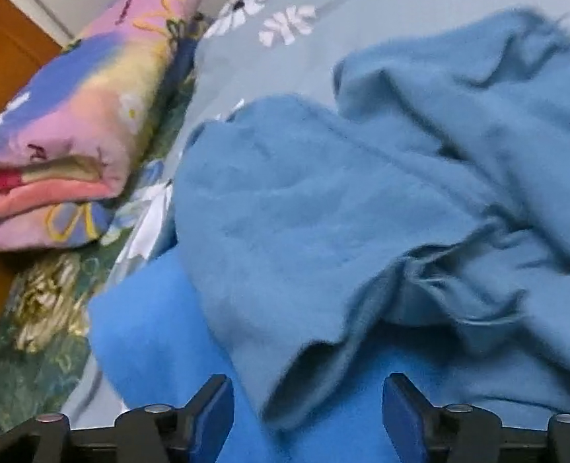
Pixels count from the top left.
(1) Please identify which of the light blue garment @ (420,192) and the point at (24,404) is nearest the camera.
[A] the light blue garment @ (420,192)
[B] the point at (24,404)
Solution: A
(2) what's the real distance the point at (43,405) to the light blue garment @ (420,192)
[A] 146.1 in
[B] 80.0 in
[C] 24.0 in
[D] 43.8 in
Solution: C
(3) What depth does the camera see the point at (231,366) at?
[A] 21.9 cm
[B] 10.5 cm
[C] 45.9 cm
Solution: A
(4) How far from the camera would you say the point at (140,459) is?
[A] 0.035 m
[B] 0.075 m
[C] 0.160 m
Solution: B
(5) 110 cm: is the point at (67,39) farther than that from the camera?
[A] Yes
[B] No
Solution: A
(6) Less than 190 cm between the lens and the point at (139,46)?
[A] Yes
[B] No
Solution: A
